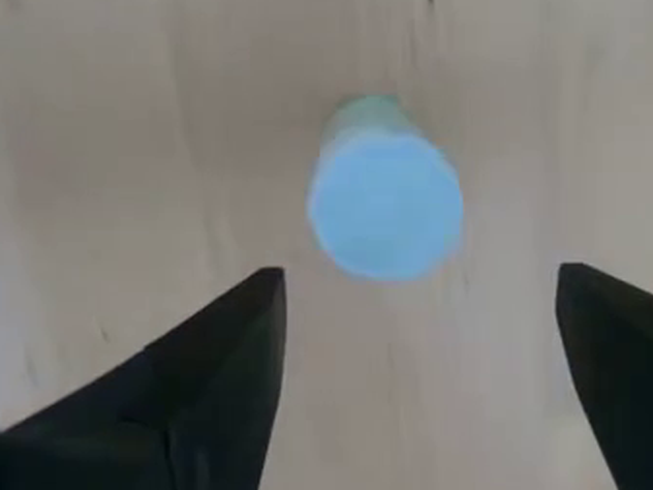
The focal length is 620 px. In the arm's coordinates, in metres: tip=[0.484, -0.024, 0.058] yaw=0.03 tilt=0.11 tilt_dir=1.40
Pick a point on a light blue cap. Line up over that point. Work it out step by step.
Light blue cap: at (386, 208)
Spot straight below the gripper: (403, 200)
Offset right in the picture ≈ -0.008 m
Offset up in the picture ≈ 0.015 m
Picture right, in the arm's axes = (cos(yaw), sin(yaw)) = (cos(0.03), sin(0.03)) = (1.000, 0.030)
Picture up, in the arm's axes = (-sin(yaw), cos(yaw)) = (-0.030, 1.000)
Move = offset right · picture right + offset up · picture up = -0.008 · (1.000, 0.030) + 0.015 · (-0.030, 1.000) = (-0.008, 0.015) m
Target = tip + move = (0.484, -0.024) + (-0.008, 0.015) = (0.476, -0.009) m
Length of the move = √((-0.008)² + 0.015²) = 0.017 m
Lined up already (within 0.02 m)? 0.017 < 0.02, so yes
